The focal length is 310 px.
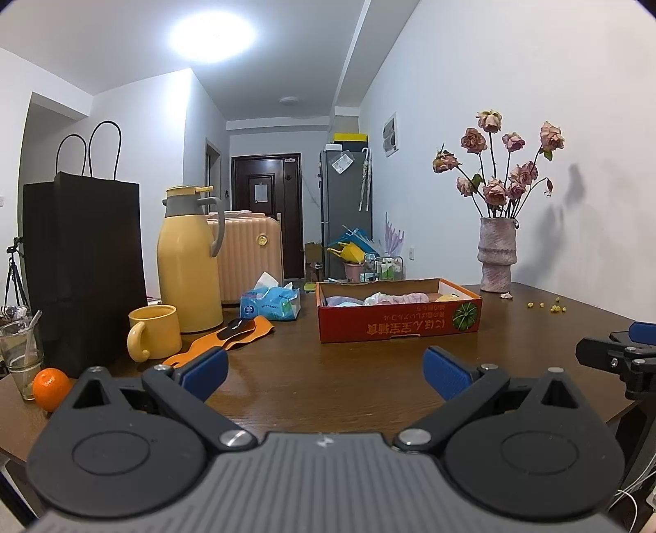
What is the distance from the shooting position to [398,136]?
7.381 feet

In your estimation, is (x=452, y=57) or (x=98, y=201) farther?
(x=452, y=57)

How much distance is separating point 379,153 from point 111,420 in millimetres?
3112

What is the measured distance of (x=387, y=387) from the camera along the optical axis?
384mm

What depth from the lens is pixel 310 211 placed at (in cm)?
487.8

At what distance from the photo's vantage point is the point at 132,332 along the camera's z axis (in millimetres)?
402

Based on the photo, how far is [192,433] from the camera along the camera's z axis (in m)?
0.056

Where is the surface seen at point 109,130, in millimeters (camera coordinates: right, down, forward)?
(-2348, -1537, 2415)

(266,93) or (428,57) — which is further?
(266,93)

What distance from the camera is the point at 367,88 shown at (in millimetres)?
3031

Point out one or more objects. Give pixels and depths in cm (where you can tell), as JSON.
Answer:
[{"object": "orange strap", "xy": [224, 342]}, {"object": "blue tissue pack", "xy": [271, 304], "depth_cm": 67.7}, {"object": "yellow thermos", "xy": [187, 263], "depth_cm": 57.0}, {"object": "brown table", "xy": [328, 381], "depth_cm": 40.6}, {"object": "shallow red cardboard box", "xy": [400, 324], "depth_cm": 54.1}]

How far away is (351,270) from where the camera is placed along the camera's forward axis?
305.4 centimetres

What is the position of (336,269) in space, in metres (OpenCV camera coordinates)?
(0.101, -0.041, 3.390)

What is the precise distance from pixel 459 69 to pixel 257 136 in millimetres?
4027

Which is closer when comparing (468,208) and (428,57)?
(468,208)

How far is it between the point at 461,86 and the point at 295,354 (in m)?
1.493

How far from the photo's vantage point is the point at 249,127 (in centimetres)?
435.7

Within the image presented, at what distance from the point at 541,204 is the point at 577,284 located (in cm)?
30.9
